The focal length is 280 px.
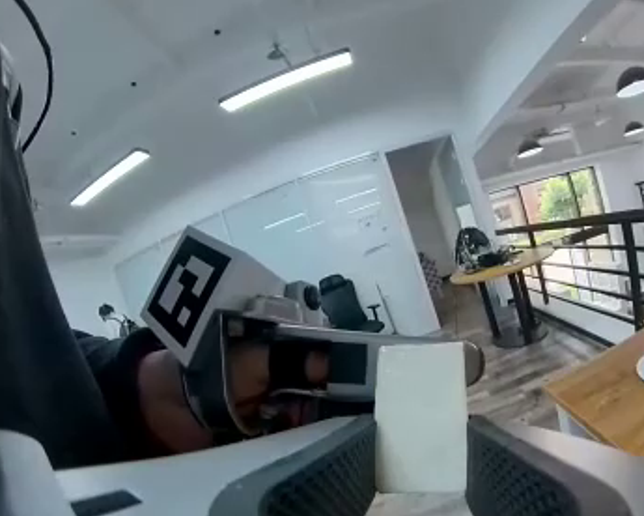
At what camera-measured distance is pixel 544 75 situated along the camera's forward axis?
60.76 inches

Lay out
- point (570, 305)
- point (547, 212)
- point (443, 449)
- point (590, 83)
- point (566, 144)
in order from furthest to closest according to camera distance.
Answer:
point (547, 212) > point (566, 144) > point (590, 83) > point (570, 305) > point (443, 449)

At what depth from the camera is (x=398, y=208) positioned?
11.165ft

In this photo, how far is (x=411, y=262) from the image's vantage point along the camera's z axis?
3.375m

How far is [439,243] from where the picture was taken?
207.21 inches

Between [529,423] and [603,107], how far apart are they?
714.4 cm

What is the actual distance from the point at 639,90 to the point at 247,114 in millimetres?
4663

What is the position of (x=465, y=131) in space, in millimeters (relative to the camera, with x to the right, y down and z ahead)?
(1692, -1648, 3118)

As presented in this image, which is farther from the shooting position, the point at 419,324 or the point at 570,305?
the point at 419,324

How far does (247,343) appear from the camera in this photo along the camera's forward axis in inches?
6.29

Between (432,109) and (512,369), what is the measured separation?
3.126 meters

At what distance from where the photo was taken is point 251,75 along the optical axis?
3.097 m

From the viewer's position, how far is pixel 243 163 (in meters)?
3.763

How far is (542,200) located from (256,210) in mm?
6443

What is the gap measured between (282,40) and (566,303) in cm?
386.5

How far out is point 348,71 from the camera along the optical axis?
10.435 ft

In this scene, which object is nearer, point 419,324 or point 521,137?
point 419,324

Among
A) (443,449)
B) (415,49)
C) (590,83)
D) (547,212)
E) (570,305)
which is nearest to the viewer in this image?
(443,449)

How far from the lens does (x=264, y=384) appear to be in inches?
6.11

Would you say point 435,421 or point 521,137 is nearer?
point 435,421

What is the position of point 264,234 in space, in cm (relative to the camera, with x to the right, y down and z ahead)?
(-73.5, -29.6, 376.9)

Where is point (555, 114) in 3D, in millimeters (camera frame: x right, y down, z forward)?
(4650, -3289, 4378)

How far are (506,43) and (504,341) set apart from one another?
103.98 inches
